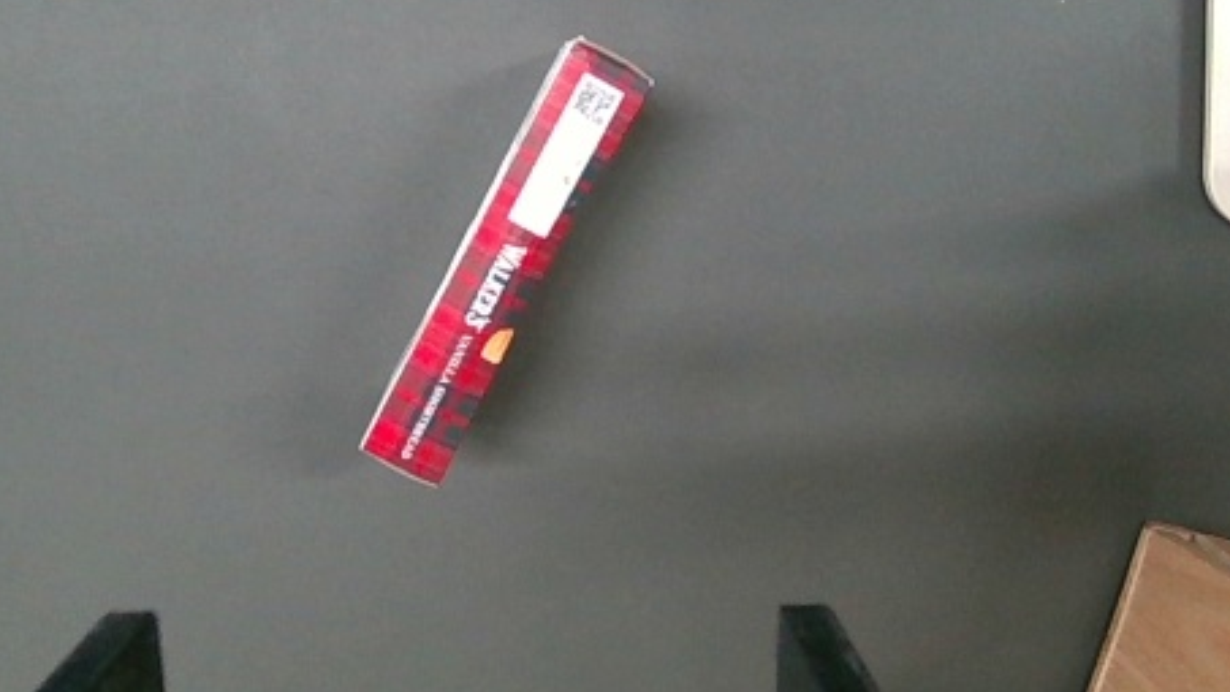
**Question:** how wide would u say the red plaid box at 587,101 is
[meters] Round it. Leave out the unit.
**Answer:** 0.04

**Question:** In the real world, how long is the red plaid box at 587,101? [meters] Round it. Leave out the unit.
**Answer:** 0.21

